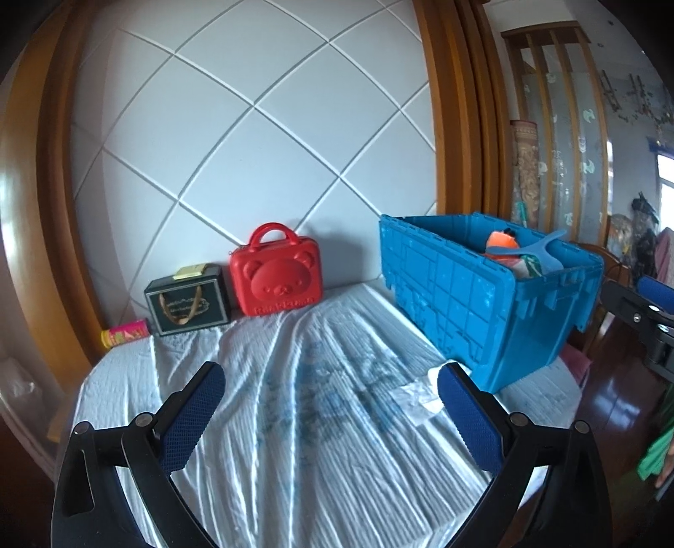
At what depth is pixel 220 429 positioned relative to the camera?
431 mm

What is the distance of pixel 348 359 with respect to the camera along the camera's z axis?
0.622m

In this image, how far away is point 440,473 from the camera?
1.044 feet

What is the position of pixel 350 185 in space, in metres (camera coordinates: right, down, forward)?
(0.068, -0.383, 0.916)

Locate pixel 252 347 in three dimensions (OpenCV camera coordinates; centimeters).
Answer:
(-22.1, 16.7, 68.8)

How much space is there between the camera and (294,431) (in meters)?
0.434

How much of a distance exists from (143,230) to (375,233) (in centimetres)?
88.7

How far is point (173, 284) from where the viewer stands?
2.307 feet

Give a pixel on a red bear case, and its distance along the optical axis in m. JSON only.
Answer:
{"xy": [276, 278], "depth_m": 0.773}

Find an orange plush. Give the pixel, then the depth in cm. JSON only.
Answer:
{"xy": [501, 241], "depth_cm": 61.5}

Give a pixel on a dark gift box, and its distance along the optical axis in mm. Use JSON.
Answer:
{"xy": [188, 306], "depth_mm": 739}

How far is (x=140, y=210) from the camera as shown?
68.4 cm

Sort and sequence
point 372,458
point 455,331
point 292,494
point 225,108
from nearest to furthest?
point 292,494 → point 372,458 → point 455,331 → point 225,108

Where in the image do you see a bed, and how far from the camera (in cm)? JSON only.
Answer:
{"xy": [295, 422], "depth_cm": 45.5}

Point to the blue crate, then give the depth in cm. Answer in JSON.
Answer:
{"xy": [485, 304], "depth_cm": 35.4}

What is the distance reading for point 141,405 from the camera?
1.511ft

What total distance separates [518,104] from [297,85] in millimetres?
1454

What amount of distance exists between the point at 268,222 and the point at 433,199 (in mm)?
721

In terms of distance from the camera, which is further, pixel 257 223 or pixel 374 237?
pixel 374 237

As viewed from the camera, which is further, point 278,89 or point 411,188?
point 411,188

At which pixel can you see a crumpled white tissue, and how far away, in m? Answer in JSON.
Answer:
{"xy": [415, 396], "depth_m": 0.487}

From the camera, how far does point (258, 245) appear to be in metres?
0.761

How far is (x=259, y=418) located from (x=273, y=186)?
0.712m
